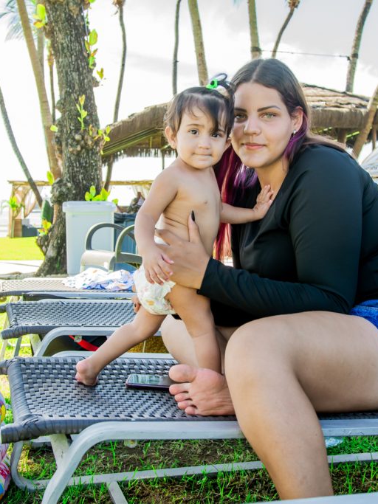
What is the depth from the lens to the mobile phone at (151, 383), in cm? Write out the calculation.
Edge pixels: (126, 380), (172, 383)
Real size across the view ≈ 15.6 cm
Size in the image = √((172 − 126)² + (383 − 380)²) = 46 px
Focal length ≈ 610 px
Depth = focal length × real size / size in the image = 610 × 15.6 / 46 = 206.9 cm
